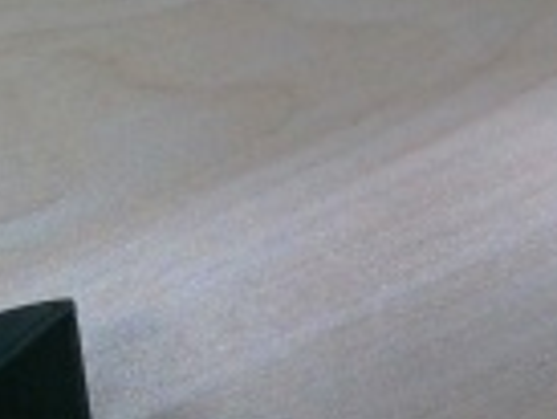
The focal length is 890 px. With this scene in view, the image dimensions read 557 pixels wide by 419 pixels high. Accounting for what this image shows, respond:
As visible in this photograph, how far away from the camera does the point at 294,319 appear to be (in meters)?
0.163

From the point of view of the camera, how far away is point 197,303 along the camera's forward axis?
0.168 meters

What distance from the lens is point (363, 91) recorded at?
0.623 ft

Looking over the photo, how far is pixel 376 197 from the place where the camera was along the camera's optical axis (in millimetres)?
175

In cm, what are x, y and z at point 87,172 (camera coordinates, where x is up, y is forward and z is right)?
(0.7, 18.7, -3.7)

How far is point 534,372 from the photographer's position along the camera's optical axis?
0.492 ft

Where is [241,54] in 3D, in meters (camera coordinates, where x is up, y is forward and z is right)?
(0.033, 0.200, -0.007)

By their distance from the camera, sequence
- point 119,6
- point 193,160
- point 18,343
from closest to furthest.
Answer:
point 18,343
point 193,160
point 119,6

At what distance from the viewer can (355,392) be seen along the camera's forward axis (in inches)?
6.03

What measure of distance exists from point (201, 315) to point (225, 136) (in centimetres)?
4.1

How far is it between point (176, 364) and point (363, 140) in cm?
5.9

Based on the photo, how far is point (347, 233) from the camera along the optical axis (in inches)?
6.75

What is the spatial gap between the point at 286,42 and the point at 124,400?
0.086 meters

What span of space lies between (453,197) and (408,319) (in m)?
0.028

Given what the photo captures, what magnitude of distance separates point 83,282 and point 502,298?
7.8cm

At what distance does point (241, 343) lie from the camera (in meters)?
0.162

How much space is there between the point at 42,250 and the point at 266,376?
52 millimetres

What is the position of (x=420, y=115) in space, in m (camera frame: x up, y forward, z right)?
(0.019, 0.184, 0.030)

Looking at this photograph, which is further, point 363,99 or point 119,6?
point 119,6

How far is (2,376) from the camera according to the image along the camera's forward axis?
0.093 meters

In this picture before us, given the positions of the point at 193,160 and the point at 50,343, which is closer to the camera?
the point at 50,343

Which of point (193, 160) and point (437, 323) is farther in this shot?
point (193, 160)

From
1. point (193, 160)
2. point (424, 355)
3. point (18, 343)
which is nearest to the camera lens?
point (18, 343)
